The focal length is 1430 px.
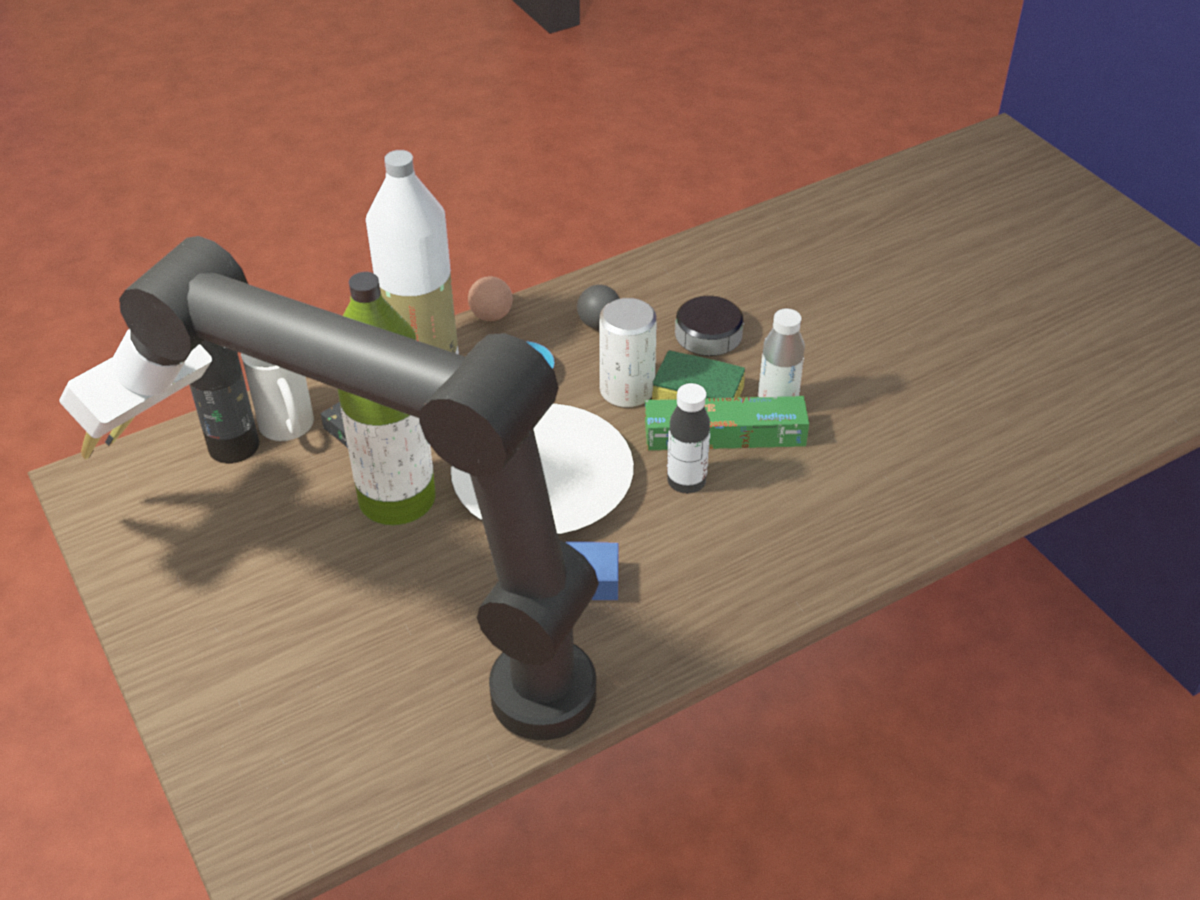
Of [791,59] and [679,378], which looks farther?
[791,59]

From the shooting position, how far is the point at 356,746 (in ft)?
4.567

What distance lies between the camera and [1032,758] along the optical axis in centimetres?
222.0

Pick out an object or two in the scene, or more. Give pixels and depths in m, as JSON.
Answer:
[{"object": "mug", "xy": [278, 400], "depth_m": 1.643}, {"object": "bottle", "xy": [688, 441], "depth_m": 1.567}]

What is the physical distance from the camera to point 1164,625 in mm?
2298

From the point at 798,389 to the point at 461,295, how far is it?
4.752 ft

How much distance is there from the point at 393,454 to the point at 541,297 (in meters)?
0.436

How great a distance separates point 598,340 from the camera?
1814 millimetres

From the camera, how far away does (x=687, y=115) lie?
3.508 metres

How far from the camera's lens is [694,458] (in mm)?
1587

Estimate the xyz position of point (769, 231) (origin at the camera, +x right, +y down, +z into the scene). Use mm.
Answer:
(234, -302, 1974)

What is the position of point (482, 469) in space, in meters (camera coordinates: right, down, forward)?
(-0.095, 0.016, 1.154)

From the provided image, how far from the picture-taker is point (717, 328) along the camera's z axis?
5.826 feet

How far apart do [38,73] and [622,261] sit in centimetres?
237.4

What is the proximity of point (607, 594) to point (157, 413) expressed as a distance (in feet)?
5.067

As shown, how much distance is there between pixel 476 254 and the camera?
312.0 centimetres

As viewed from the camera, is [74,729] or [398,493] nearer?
[398,493]

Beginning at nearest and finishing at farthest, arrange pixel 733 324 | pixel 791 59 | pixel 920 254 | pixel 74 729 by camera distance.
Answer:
1. pixel 733 324
2. pixel 920 254
3. pixel 74 729
4. pixel 791 59
